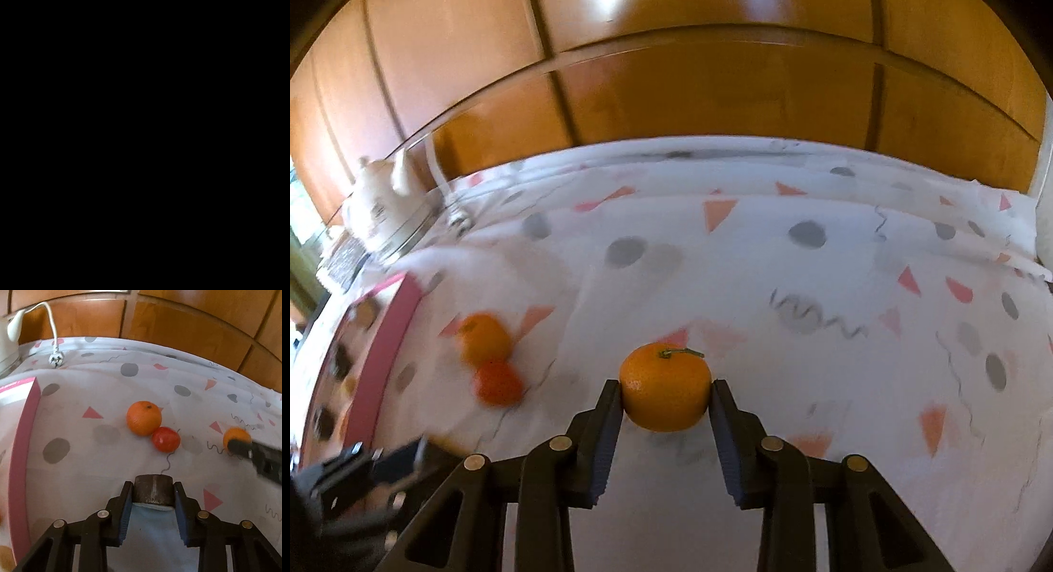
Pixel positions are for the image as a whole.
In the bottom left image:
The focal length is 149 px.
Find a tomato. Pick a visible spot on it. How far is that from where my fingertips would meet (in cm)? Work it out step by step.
Where the fingertips would meet: at (151, 485), depth ≈ 13.1 cm
Tomato: at (166, 439), depth ≈ 14.9 cm
Forward = object depth - fingertip depth = 14.9 - 13.1 = 1.8 cm
Right of the fingertips ≈ 1.5 cm
Down from the fingertips ≈ -4.1 cm
Total distance = √(forward² + right² + down²) = √(1.8² + 1.5² + (-4.1)²) = 4.7 cm
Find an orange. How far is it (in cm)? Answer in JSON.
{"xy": [143, 417], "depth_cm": 14.9}
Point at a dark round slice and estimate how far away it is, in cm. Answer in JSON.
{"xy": [153, 489], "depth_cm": 10.2}
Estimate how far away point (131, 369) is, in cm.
23.2
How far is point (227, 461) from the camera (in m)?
0.18
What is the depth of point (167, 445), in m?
0.15
